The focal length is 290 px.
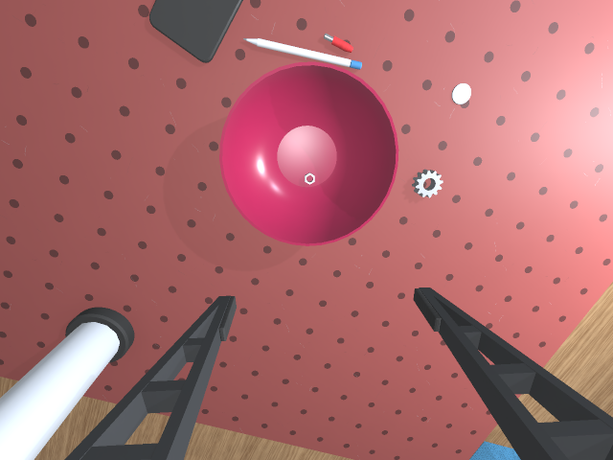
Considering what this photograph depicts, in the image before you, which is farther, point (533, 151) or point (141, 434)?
point (141, 434)

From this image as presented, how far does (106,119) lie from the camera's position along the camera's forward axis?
35.2 centimetres

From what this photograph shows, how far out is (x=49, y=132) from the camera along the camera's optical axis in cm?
35.4

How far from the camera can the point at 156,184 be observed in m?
0.38

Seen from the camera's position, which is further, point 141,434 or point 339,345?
point 141,434

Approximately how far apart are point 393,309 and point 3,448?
46.1 cm

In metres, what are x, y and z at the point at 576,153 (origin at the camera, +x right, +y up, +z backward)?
(0.364, 0.103, -0.392)

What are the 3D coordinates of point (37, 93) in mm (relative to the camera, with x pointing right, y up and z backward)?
(-315, 160, -340)

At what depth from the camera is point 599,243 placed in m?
0.44

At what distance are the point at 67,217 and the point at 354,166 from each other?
1.274 ft

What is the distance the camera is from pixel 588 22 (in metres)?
0.34

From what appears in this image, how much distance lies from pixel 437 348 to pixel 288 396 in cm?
26.9

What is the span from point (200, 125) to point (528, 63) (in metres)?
0.41

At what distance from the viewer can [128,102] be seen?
1.140 ft

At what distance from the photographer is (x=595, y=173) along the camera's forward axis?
1.319ft

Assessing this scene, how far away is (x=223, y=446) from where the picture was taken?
1406 mm

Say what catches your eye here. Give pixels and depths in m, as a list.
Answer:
- nut (312, 180): 0.377 m
- plug (339, 43): 0.330 m
- coin (461, 93): 0.359 m
- bowl (302, 141): 0.367 m
- pen (305, 53): 0.332 m
- gear (432, 186): 0.389 m
